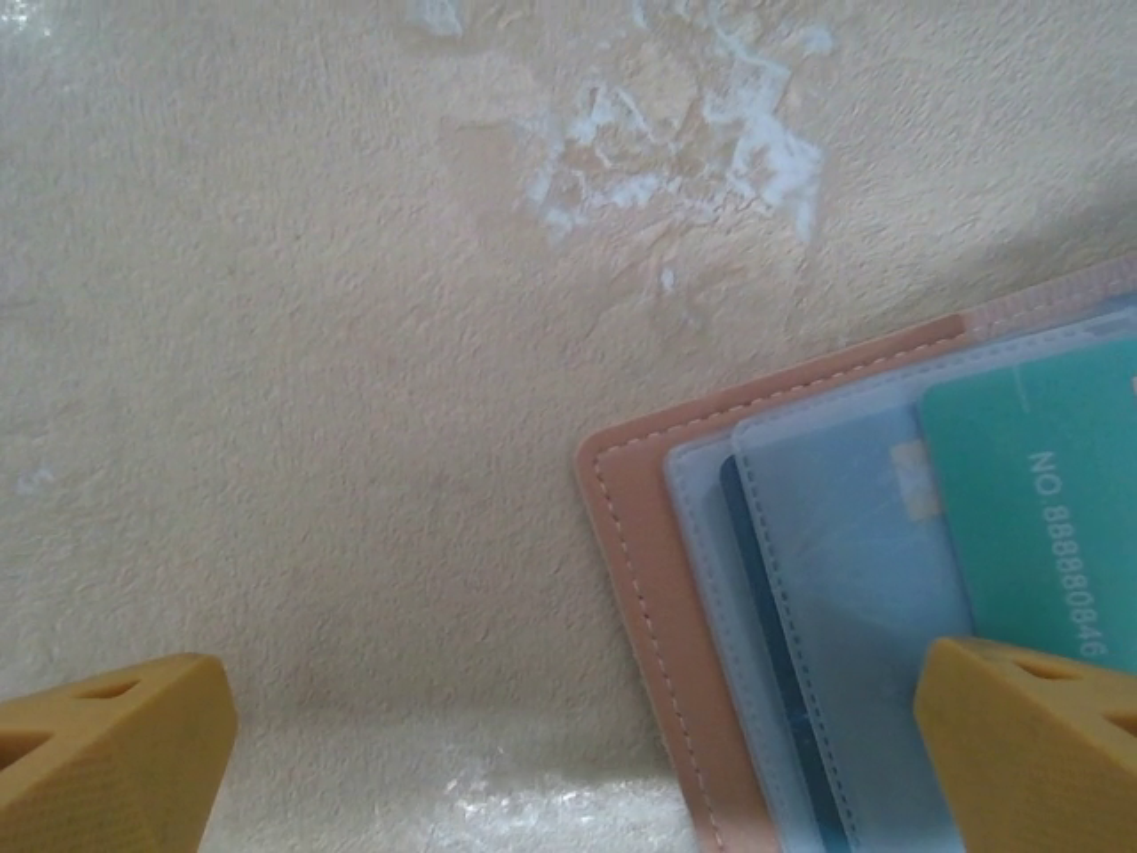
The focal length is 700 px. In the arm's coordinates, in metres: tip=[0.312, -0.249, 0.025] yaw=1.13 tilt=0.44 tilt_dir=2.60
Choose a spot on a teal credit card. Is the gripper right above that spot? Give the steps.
Teal credit card: at (1033, 443)
Spot straight below the gripper: (564, 652)
Error right in the image ≈ 0.059 m
Error up in the image ≈ 0.032 m
Image right, in the arm's axes = (cos(yaw), sin(yaw)) = (cos(1.13), sin(1.13)) = (0.427, 0.904)
Image up, in the arm's axes = (-sin(yaw), cos(yaw)) = (-0.904, 0.427)
Move = error right × image right + error up × image up = 0.059 × (0.427, 0.904) + 0.032 × (-0.904, 0.427) = (-0.004, 0.067) m
Goal = tip + move = (0.312, -0.249) + (-0.004, 0.067) = (0.308, -0.182) m
Distance to move = √((-0.004)² + 0.067²) = 0.067 m
Lined up (within 0.02 m)? 0.067 ≥ 0.02, so no
